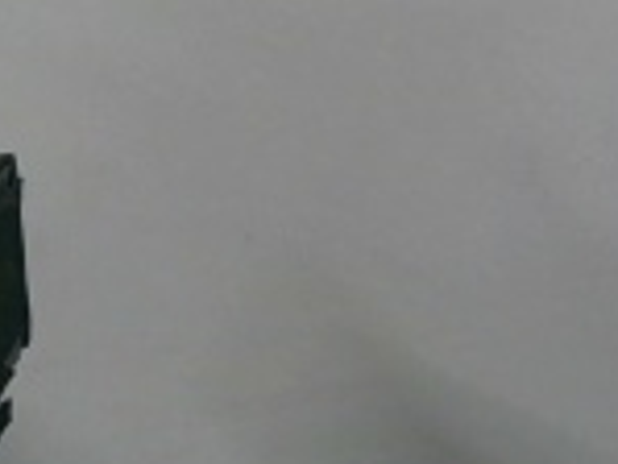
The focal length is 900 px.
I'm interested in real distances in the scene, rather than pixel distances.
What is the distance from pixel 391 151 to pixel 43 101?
0.211 ft

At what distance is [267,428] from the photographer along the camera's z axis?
5.46 inches

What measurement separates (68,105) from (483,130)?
7.6 cm

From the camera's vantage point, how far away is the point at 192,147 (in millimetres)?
160

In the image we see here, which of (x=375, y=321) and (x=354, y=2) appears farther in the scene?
(x=354, y=2)

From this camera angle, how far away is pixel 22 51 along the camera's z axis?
0.550 feet

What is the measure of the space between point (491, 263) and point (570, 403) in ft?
0.08

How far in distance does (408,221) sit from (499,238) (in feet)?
0.05

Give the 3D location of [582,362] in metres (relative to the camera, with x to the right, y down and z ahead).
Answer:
(0.043, 0.020, 0.146)

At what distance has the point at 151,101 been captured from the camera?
0.538 ft

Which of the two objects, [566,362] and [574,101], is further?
[574,101]

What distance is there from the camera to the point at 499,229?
0.16 meters

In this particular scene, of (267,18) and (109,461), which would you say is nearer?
(109,461)

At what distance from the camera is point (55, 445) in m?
0.14

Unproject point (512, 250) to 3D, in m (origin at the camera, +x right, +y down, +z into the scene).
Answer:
(0.034, 0.003, 0.155)

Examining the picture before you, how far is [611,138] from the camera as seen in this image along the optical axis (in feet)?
0.54

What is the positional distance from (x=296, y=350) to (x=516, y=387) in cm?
3.4

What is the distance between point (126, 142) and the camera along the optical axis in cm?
16.0

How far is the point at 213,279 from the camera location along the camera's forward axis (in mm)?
149

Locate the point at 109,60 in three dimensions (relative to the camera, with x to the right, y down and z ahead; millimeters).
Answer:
(-38, -33, 168)

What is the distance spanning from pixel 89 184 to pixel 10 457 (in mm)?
47
